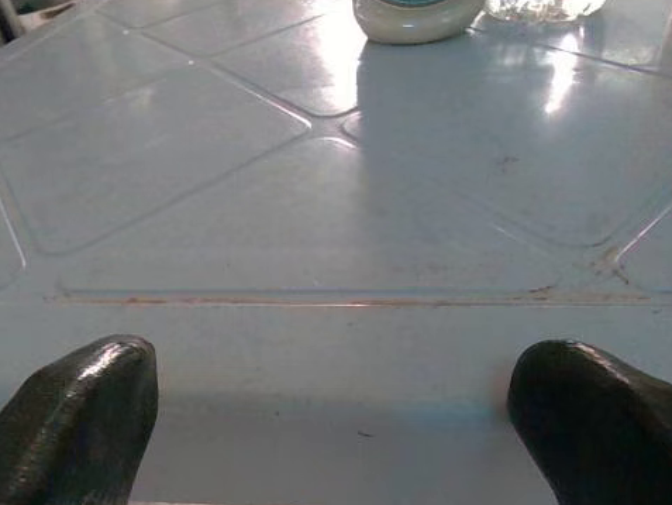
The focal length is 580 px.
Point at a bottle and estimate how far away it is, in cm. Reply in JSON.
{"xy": [390, 17], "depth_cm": 25.7}
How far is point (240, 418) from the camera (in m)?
0.11
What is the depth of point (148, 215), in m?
0.17
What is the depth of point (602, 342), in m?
0.11
